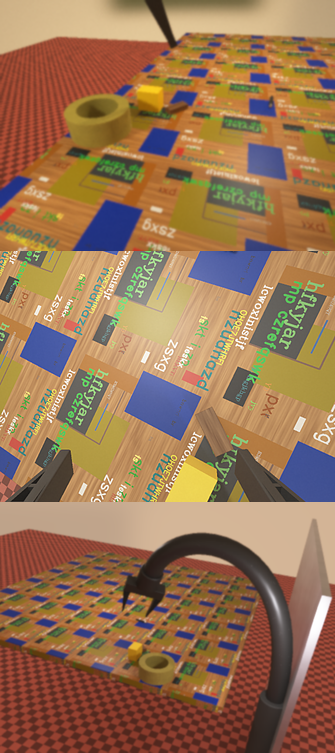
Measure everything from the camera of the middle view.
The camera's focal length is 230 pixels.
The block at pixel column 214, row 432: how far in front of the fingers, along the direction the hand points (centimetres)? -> 11.7
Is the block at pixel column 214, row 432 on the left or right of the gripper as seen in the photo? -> right
